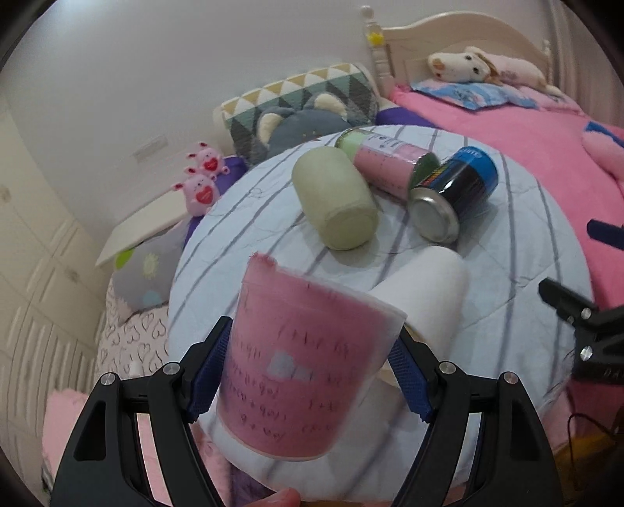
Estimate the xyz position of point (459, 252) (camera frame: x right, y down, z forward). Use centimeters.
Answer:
(14.9, -0.4, 20.1)

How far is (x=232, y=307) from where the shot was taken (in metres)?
0.240

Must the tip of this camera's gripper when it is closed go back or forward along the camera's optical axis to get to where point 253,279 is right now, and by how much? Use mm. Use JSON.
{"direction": "back", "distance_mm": 50}

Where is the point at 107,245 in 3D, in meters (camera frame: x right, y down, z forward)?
(-1.296, -0.072, 1.170)

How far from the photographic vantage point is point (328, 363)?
6.8 centimetres

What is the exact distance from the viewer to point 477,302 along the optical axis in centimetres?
16.5

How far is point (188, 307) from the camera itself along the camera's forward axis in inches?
10.17

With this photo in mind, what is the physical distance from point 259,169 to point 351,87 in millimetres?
741

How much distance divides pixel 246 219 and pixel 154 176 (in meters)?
1.218

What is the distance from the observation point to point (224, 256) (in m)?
0.298

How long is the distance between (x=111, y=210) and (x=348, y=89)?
1.608m

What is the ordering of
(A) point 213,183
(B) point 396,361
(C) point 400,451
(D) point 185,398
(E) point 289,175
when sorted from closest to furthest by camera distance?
(D) point 185,398
(B) point 396,361
(C) point 400,451
(E) point 289,175
(A) point 213,183

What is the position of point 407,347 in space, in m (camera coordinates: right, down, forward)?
(0.040, 0.036, 0.085)

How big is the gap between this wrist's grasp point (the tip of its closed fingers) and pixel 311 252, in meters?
0.133

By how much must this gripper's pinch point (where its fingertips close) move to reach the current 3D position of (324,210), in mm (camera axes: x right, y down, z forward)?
(16, -77, 88)

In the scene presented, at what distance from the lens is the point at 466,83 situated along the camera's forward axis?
724mm

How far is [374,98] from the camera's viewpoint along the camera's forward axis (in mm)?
856

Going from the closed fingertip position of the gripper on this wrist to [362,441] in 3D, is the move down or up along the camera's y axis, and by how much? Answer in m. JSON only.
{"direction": "down", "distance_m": 0.094}

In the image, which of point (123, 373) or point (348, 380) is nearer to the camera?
point (348, 380)

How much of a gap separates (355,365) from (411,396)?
0.029 m

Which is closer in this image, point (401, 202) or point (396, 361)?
point (396, 361)

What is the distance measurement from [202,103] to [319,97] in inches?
23.24

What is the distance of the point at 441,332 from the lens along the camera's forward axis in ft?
0.375

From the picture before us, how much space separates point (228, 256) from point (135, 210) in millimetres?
1454

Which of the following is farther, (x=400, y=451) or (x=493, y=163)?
(x=493, y=163)

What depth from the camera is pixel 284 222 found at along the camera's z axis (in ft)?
1.004

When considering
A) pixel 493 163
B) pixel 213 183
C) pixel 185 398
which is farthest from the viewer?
pixel 213 183
